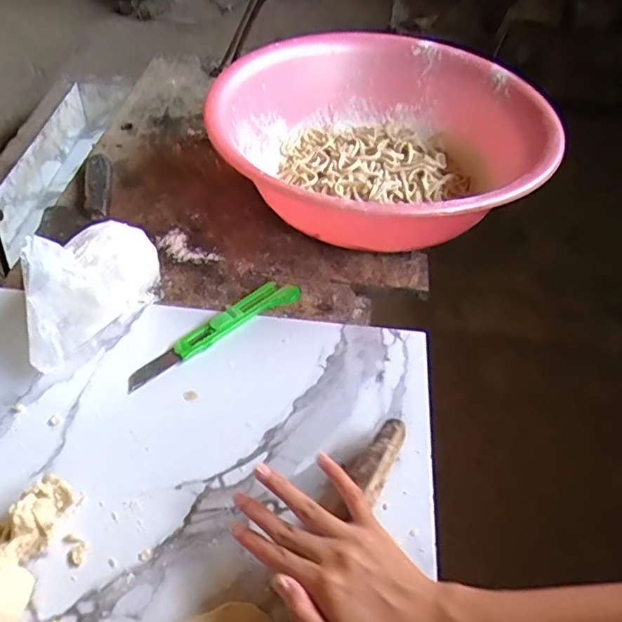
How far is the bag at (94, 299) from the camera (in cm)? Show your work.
Edge pixels: (44, 237), (44, 374)
Real size ≈ 12.8 cm
Apparent size = 374 − 237 = 137 px
Focal length ≈ 550 px
Depth = focal length × real size / apparent size = 550 × 12.8 / 137 = 51.4 cm
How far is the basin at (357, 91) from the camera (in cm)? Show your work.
Edge pixels: (205, 131), (565, 134)
Real size ≈ 45.5 cm
Apparent size = √((565 − 205)² + (134 − 131)²) = 360 px
Depth = focal length × real size / apparent size = 550 × 45.5 / 360 = 69.5 cm
